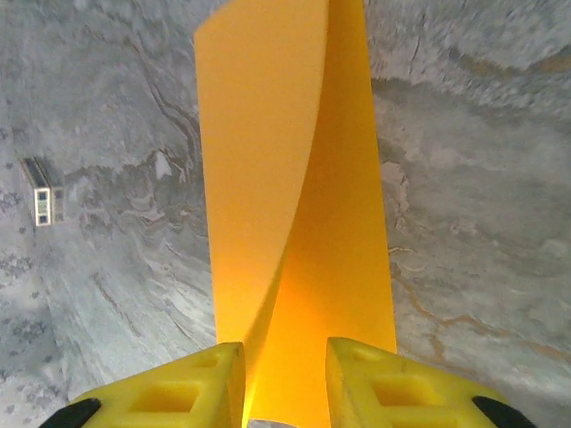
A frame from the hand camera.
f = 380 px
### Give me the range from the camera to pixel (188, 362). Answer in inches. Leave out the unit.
3

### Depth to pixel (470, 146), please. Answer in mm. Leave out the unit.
106

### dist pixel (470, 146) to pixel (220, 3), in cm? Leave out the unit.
13

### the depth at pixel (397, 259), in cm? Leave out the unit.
13

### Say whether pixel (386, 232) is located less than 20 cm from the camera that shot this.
yes

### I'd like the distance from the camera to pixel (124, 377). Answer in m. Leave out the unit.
0.38

